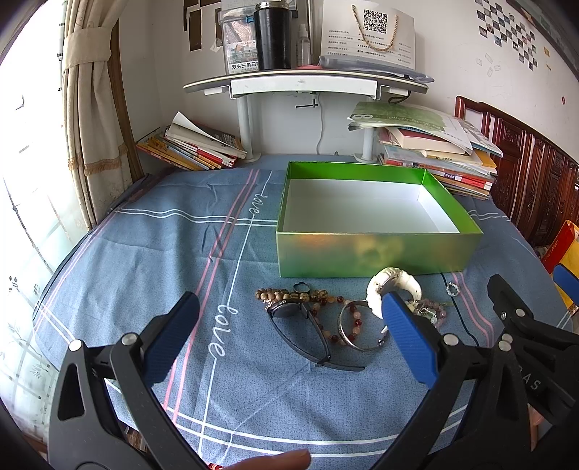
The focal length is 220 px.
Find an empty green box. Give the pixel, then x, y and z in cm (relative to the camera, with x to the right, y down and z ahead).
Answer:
[376,253], at (9.9, 2.7, 23.8)

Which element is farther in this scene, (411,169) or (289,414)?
(411,169)

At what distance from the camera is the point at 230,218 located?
0.380 m

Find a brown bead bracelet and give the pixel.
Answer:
(275, 295)

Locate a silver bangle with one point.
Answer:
(356, 334)

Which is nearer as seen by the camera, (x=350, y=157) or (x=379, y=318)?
(x=379, y=318)

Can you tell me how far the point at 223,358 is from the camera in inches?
7.50

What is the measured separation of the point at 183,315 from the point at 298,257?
0.173 metres

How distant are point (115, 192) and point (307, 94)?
583mm

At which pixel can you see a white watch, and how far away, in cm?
[396,280], 23.2 cm

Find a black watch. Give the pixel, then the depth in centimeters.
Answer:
[300,325], 22.2 centimeters

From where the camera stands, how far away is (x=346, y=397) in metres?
0.155

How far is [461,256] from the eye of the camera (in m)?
0.236

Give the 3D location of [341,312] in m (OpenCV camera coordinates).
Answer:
(0.056, 0.091, 0.226)

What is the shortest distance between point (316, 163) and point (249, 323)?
28.4 cm

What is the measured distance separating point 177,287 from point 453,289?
370 millimetres

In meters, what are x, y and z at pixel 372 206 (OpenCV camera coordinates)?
(0.154, -0.043, 0.390)

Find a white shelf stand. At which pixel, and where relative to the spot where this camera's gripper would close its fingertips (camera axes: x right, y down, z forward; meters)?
[304,83], offset (0.025, -0.268, 0.171)

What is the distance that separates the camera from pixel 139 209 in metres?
0.424

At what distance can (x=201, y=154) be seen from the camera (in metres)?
0.524

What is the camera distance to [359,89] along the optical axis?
0.974 feet

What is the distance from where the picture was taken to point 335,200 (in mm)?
411

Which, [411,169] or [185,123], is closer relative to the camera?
[411,169]
